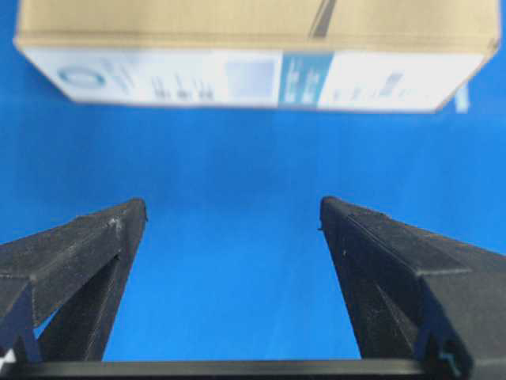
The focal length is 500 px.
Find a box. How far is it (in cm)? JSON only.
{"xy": [373, 55], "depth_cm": 21.9}
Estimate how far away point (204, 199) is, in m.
0.275
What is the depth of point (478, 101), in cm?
27.9
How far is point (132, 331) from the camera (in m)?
0.270
